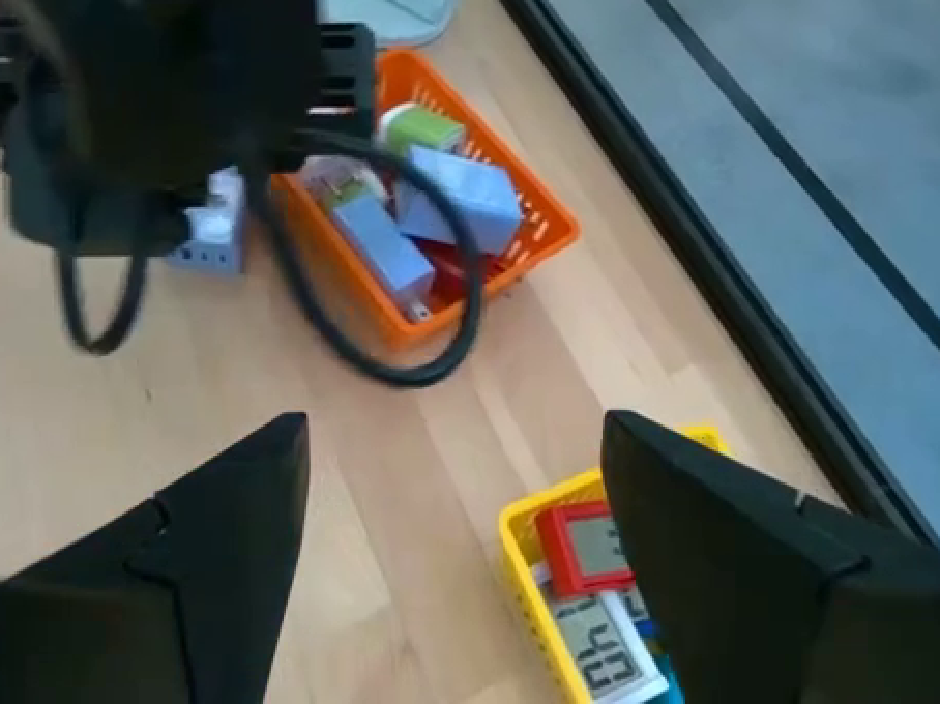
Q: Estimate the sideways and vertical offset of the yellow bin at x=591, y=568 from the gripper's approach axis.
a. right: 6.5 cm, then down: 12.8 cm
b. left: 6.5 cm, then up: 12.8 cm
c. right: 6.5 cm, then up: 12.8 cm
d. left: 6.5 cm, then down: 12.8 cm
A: a
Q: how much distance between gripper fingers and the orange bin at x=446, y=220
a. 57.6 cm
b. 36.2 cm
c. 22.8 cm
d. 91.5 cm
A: c
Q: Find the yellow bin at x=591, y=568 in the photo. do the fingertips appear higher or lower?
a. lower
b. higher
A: b
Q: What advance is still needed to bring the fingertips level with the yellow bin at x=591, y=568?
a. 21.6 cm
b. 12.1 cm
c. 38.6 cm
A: b
